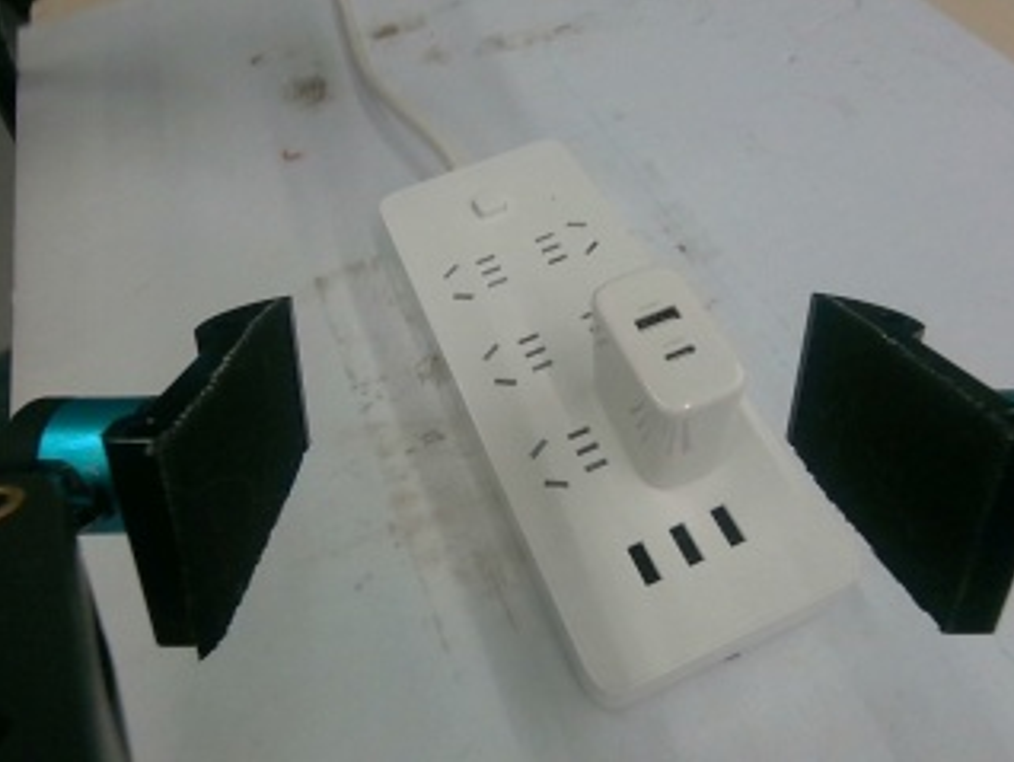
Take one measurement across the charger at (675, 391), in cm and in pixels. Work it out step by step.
True span ~ 6.2 cm
Opposite edges: (613, 278), (714, 463)
Span in pixels = sqrt((714 - 613)**2 + (463 - 278)**2) = 211 px
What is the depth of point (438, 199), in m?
0.291
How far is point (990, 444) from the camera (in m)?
0.074
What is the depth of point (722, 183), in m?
0.321
